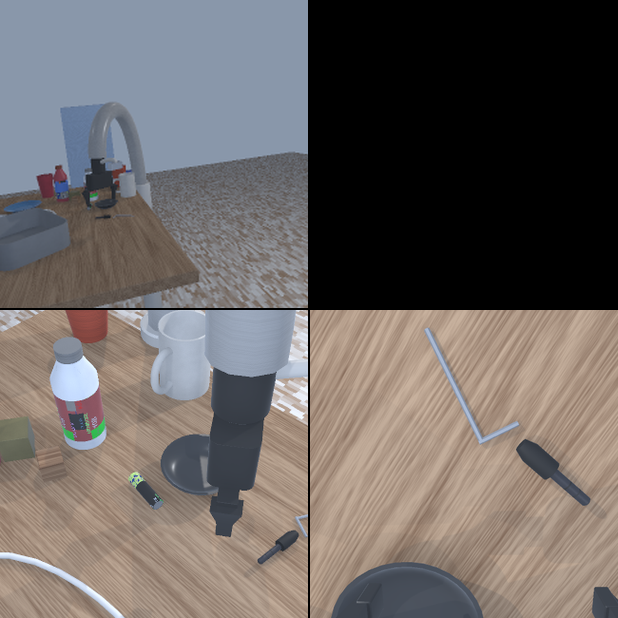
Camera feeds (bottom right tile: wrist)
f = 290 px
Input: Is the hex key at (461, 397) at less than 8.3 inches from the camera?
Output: Yes.
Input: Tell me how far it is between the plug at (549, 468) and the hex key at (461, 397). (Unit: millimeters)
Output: 64 millimeters.
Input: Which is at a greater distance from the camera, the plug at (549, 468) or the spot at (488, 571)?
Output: The spot at (488, 571).
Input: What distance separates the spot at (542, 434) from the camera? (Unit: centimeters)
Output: 16.7 centimeters.
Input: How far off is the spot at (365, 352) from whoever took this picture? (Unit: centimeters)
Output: 16.2 centimeters.
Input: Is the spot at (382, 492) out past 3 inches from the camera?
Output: Yes.
